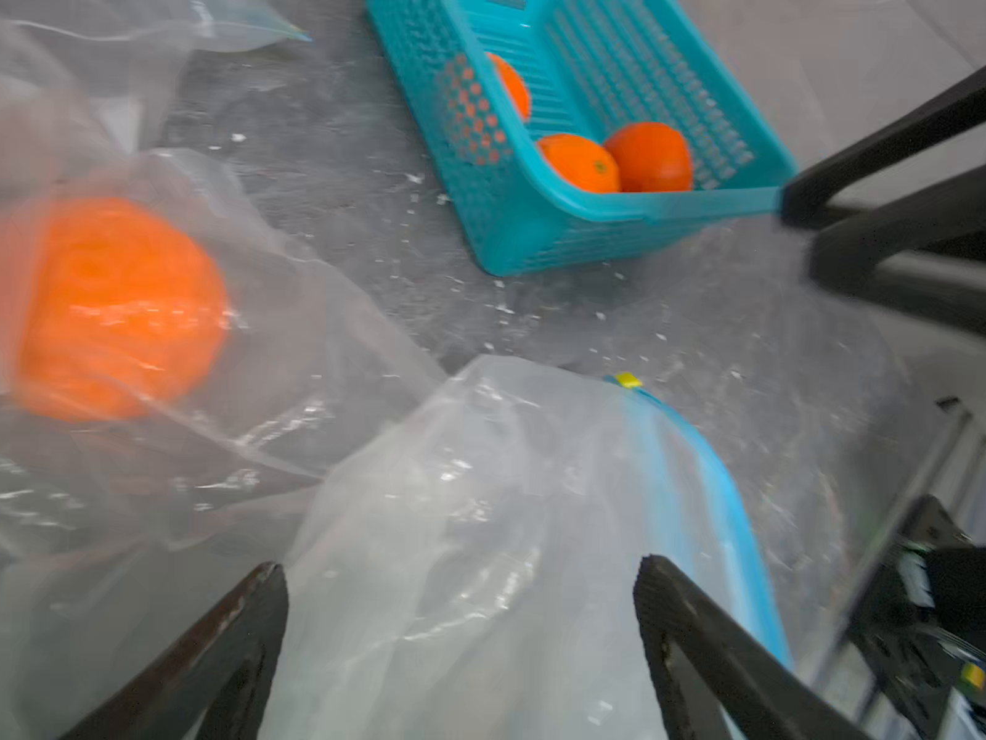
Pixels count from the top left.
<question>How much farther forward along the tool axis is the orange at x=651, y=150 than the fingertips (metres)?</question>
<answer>Approx. 0.27 meters.</answer>
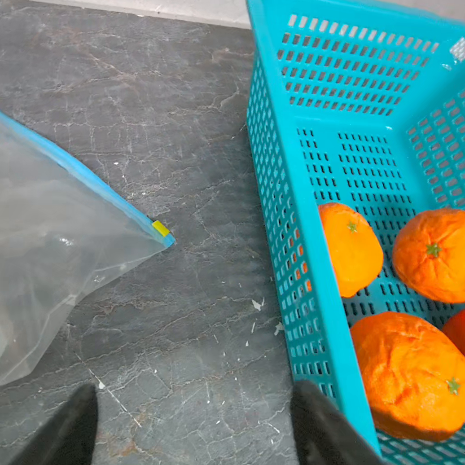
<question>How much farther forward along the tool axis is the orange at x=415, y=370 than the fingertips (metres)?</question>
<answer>Approx. 0.06 meters.</answer>
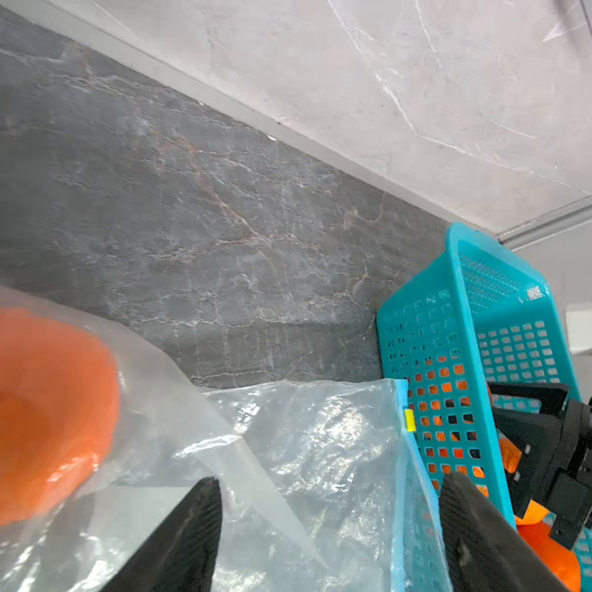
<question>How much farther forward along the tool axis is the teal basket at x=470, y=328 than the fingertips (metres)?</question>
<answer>Approx. 0.14 meters.</answer>
